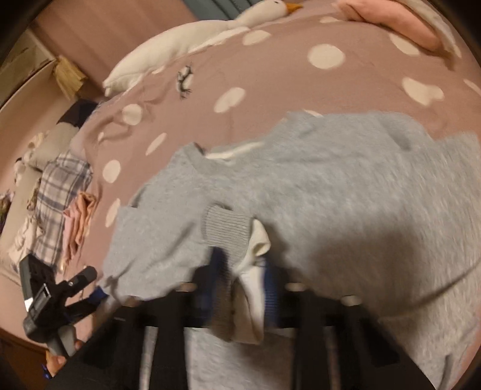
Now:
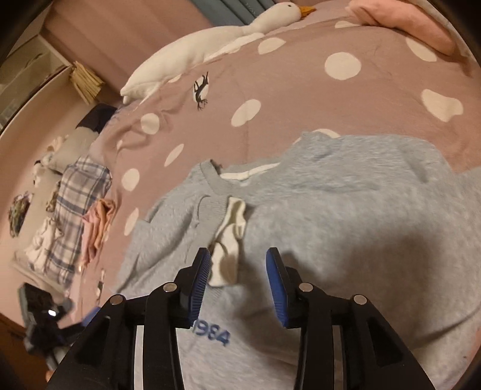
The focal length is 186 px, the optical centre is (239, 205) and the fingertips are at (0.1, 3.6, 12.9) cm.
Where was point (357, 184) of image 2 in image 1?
[344, 153]
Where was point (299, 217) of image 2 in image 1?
[289, 185]
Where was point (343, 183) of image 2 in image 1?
[330, 153]
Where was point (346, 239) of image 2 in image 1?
[338, 204]
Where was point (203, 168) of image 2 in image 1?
[186, 150]
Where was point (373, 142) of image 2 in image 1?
[356, 119]
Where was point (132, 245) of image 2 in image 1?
[117, 233]
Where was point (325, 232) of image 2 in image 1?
[316, 198]
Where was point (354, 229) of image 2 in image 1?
[345, 193]
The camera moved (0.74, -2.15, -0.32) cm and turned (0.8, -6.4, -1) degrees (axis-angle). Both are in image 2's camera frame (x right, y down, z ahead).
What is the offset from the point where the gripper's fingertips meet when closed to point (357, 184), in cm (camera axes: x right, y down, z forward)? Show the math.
Same point in image 1: (344, 153)
Lens distortion: too large to triangulate
Depth ~ 12.1 cm
Right of the camera ~ 9.0 cm
Down from the camera ~ -1.7 cm
Offset = (right, down, depth) - fingertips = (9.0, -1.7, 12.1) - (0.1, 3.6, 12.9) = (8.9, -5.3, -0.8) cm
If I closed now, would that point be between the fingertips? no
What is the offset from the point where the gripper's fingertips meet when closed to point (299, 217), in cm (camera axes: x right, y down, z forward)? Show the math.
Same point in image 1: (289, 185)
Lens distortion: small
With the camera's turn undone = (289, 185) rotated by (-0.8, 6.4, 1) degrees = (312, 188)
Shift in y = 188 - 217 = -29 px
Pixels from centre = 188 - 205 = -17 px
Depth = (focal length * move down - pixels from centre * move ahead) / shift = (186 * (-2.15) - (-17) * (-0.32)) / (-29) = (-399.9 - 5.44) / (-29) = -405.34 / (-29) = 14.0 cm
Right of the camera ~ 4.7 cm
Down from the camera ~ 0.9 cm
Offset = (right, down, depth) - fingertips = (4.7, 0.9, 14.0) - (0.1, 3.6, 12.9) = (4.6, -2.7, 1.1) cm
If I closed now, would that point be between the fingertips? no
